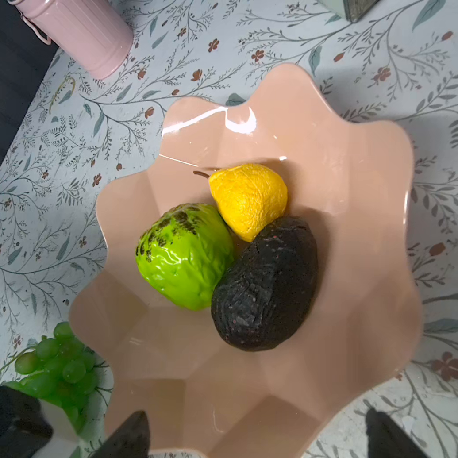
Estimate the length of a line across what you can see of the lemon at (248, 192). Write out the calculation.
Real span ≈ 4.7 cm
Opposite edges: (221, 215), (275, 171)
Span in the image = √((275 − 221)² + (215 − 171)²) = 70 px
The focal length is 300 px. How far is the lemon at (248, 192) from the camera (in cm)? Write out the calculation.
Depth = focal length × real span / span in the image = 300 × 4.7 / 70 = 20.1 cm
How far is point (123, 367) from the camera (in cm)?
21.9
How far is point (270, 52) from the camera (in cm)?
31.0
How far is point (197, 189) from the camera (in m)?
0.265
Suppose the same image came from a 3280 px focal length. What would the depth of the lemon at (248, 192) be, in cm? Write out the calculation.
Depth = focal length × real span / span in the image = 3280 × 4.7 / 70 = 220.2 cm
